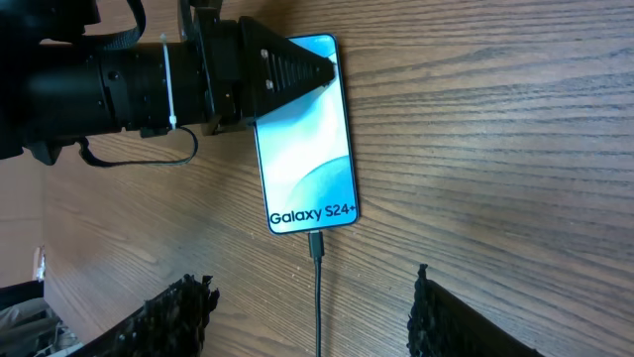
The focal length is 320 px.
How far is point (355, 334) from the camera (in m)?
0.279
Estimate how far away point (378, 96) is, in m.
0.257
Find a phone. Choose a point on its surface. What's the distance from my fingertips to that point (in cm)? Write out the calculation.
Where the fingertips would meet: pixel (313, 295), depth ~ 9.5 cm
Phone: pixel (302, 135), depth ~ 27.0 cm
Ahead = object depth - fingertip depth = 27.0 - 9.5 = 17.5 cm
Right of the fingertips ~ -1.0 cm
Down from the fingertips ~ -7.0 cm
Straight-line distance = sqrt(ahead**2 + right**2 + down**2) = sqrt(17.5**2 + (-1.0)**2 + (-7.0)**2) = 18.9 cm
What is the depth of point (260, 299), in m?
0.341
